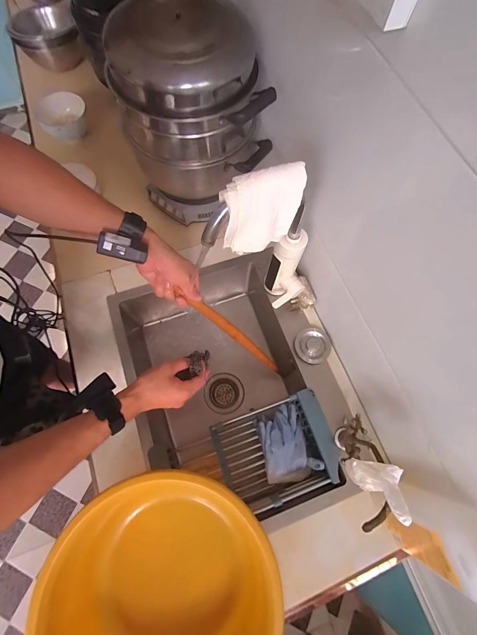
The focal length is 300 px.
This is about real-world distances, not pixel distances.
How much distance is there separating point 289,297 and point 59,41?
104.7 cm

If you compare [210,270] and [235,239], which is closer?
[235,239]

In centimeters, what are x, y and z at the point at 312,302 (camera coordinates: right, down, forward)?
(17.5, -3.6, 69.6)

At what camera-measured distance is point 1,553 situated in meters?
1.089

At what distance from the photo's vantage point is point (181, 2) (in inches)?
19.36

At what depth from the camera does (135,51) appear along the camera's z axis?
1.518 feet

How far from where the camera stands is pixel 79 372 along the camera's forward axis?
2.132 ft

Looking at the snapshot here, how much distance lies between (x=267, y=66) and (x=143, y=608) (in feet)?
3.381

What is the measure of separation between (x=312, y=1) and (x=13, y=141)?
0.478m

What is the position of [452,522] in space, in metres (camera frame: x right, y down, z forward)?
(0.310, 0.296, 0.428)

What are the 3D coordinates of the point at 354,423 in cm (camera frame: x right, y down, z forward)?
(23.3, 21.3, 59.5)

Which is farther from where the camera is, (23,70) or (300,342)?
(23,70)

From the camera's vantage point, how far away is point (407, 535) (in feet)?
1.596

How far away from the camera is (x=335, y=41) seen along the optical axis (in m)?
0.500

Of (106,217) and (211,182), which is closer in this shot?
(106,217)

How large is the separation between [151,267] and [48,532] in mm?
1250

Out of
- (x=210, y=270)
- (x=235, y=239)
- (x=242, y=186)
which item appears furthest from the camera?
(x=210, y=270)

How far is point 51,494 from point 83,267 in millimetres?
1003

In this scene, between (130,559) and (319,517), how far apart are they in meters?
0.372

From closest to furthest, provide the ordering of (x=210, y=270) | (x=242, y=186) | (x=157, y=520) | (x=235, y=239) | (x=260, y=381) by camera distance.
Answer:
(x=242, y=186) < (x=235, y=239) < (x=157, y=520) < (x=210, y=270) < (x=260, y=381)

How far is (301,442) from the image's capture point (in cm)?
67.2

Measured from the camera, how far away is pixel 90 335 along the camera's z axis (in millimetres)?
685

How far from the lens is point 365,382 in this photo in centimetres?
63.4
